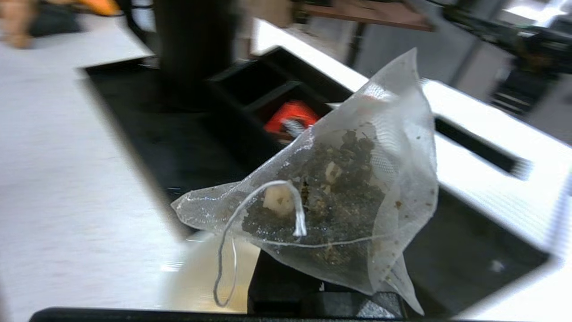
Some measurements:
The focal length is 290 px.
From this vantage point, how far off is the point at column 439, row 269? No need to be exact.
It's 17 centimeters away.
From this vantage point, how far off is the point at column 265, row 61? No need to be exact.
It's 41 centimeters away.
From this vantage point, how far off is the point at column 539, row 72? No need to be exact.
It's 101 centimeters away.
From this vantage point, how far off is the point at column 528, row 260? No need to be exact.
It's 13 centimeters away.
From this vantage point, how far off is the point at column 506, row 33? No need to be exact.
It's 101 centimeters away.
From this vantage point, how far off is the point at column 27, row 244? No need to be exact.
It's 28 centimeters away.
